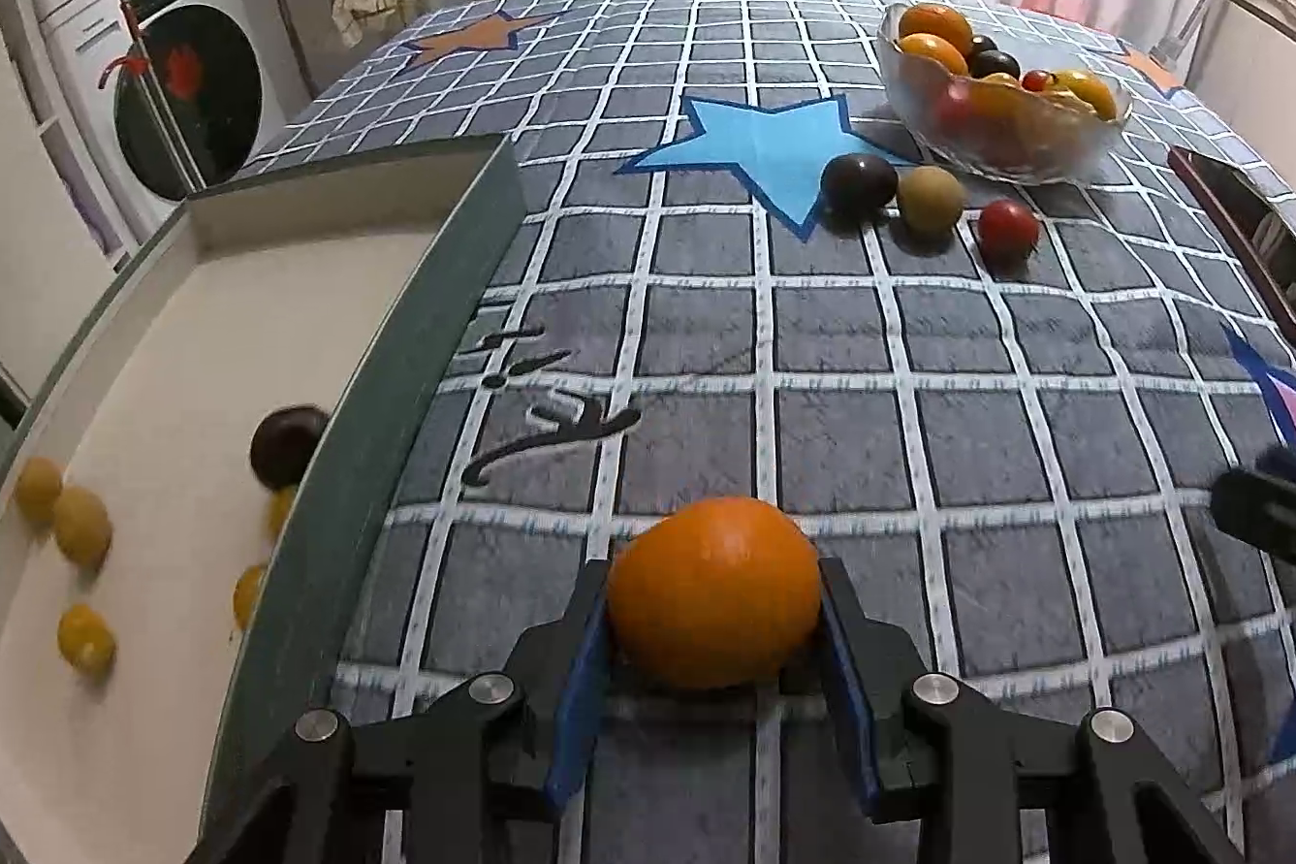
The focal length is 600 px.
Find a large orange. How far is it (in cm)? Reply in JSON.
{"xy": [711, 596], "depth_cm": 9.2}
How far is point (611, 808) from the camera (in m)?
0.100
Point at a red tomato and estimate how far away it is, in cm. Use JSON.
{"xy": [1007, 229], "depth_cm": 18.1}
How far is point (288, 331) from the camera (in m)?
0.183
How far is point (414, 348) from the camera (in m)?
0.147
